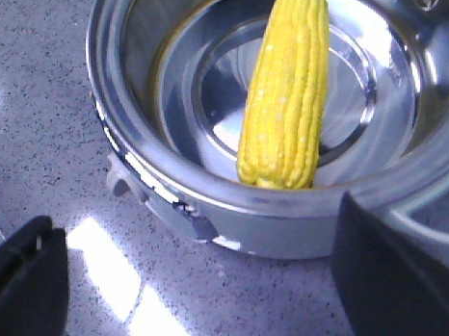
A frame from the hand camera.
Relative to the gripper's current aim, how far over and up or down is the large round cream-white cooker pot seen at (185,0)?

0.3 inches left and 1.1 inches up in the gripper's own frame.

Find the distance between the large round cream-white cooker pot and the camera.

Estimated at 14.0 inches.

